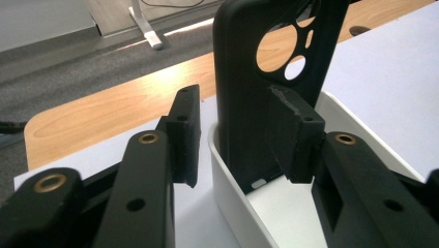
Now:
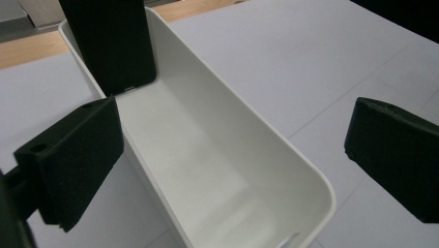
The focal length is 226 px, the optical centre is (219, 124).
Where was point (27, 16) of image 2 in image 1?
[95, 25]
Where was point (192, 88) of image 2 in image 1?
hidden
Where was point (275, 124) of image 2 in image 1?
out of view
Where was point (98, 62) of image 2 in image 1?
[238, 166]
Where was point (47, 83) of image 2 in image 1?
hidden
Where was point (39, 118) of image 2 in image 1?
hidden
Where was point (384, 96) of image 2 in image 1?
out of view
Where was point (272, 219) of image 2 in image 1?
out of view
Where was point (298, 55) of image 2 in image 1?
out of view
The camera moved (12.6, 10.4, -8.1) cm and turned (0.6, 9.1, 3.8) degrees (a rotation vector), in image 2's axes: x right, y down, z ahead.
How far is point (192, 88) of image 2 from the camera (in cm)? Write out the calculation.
Match in image 1: hidden, so can't triangulate
Depth: about 24.5 cm
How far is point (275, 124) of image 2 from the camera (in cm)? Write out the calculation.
Match in image 1: out of view, so can't triangulate
Depth: about 29.6 cm
